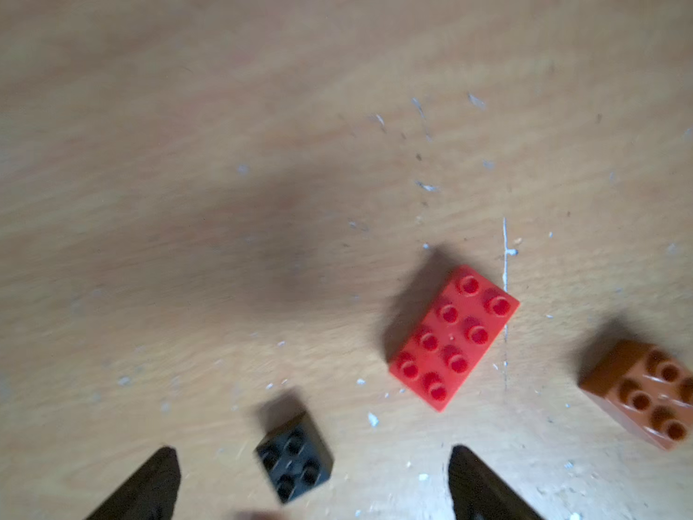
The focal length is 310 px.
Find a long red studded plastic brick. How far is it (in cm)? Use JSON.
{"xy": [470, 312], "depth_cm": 15.3}
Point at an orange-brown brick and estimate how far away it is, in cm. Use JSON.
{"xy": [642, 386], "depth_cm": 14.0}
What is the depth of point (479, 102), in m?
0.17
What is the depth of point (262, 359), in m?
0.19
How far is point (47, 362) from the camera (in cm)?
22.0
